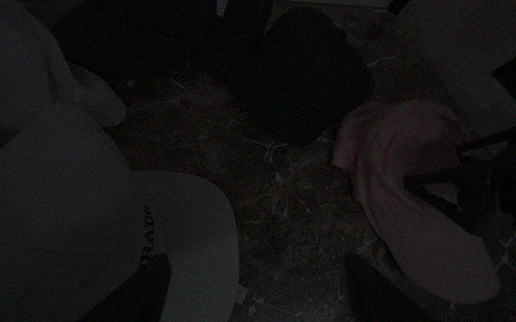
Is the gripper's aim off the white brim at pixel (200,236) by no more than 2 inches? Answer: No.
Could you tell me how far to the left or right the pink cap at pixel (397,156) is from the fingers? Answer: Right by 7.4 inches.
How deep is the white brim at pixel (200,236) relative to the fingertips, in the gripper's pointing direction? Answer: 3.1 inches.
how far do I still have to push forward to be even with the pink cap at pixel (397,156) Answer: 6.1 inches.
